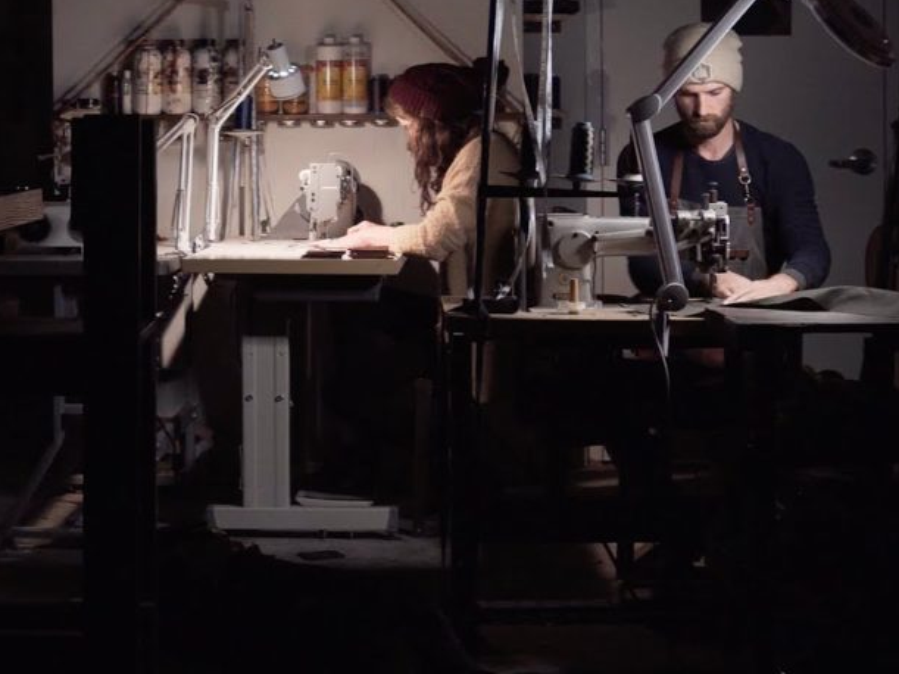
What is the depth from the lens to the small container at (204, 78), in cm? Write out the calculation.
Opposite edges: (206, 42), (206, 114)
Actual size parallel to the image plane ≈ 24.5 cm
Apparent size = 114 − 42 = 72 px
Focal length ≈ 1480 px
Distance from the camera = focal length × actual size / apparent size = 1480 × 24.5 / 72 = 503.6 cm
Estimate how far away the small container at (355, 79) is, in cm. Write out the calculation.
Opposite edges: (356, 33), (356, 115)
Actual size parallel to the image plane ≈ 27.6 cm
Apparent size = 115 − 33 = 82 px
Distance from the camera = focal length × actual size / apparent size = 1480 × 27.6 / 82 = 498.1 cm
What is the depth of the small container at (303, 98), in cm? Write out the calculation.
Opposite edges: (297, 65), (293, 116)
Actual size parallel to the image plane ≈ 17.4 cm
Apparent size = √((297 − 293)² + (116 − 65)²) = 51 px
Distance from the camera = focal length × actual size / apparent size = 1480 × 17.4 / 51 = 504.9 cm
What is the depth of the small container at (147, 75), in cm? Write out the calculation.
Opposite edges: (147, 44), (147, 115)
Actual size parallel to the image plane ≈ 24.3 cm
Apparent size = 115 − 44 = 71 px
Distance from the camera = focal length × actual size / apparent size = 1480 × 24.3 / 71 = 506.5 cm
